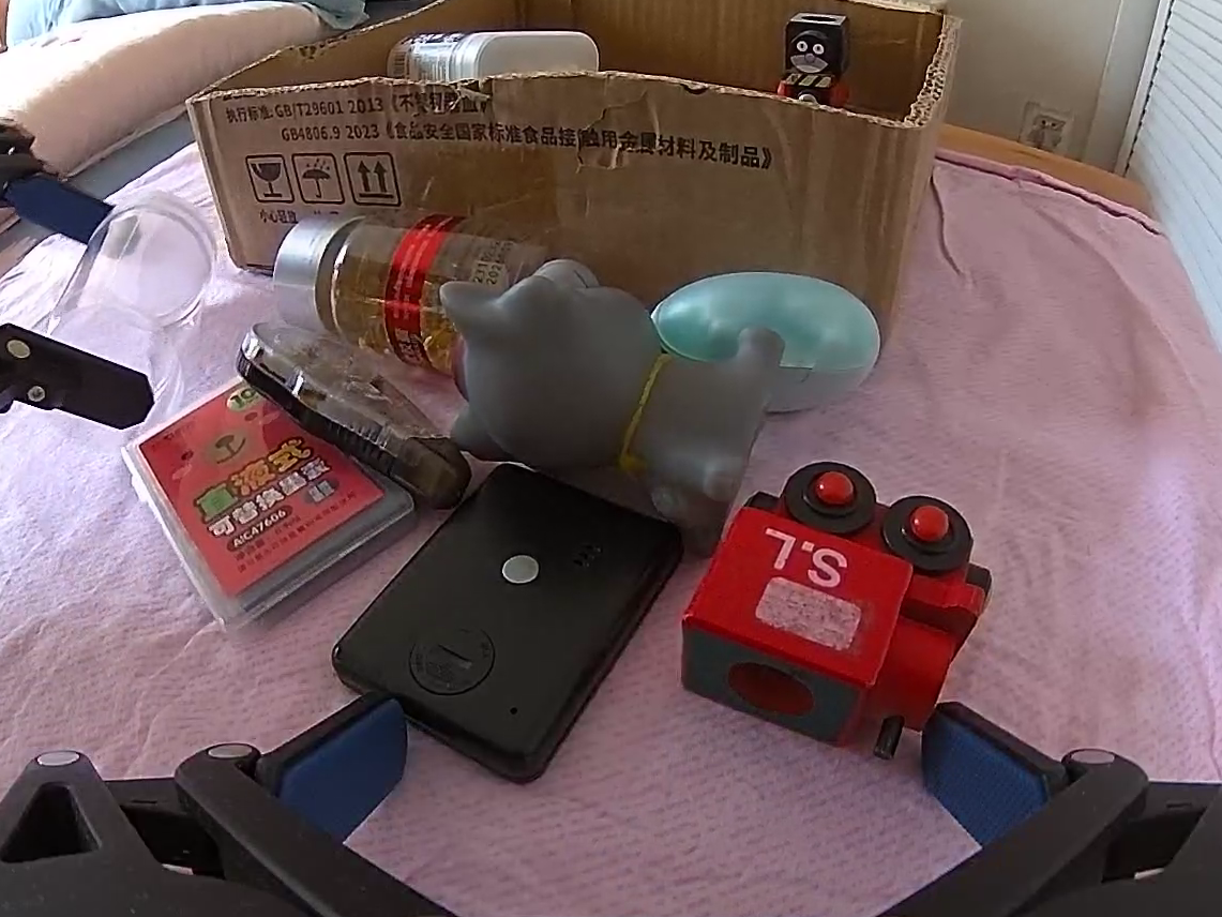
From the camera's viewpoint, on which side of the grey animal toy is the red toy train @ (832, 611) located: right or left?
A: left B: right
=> B
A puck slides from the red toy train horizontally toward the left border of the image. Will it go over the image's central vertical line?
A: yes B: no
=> A
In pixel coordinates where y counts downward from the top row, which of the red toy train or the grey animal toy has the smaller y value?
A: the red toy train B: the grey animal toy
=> B
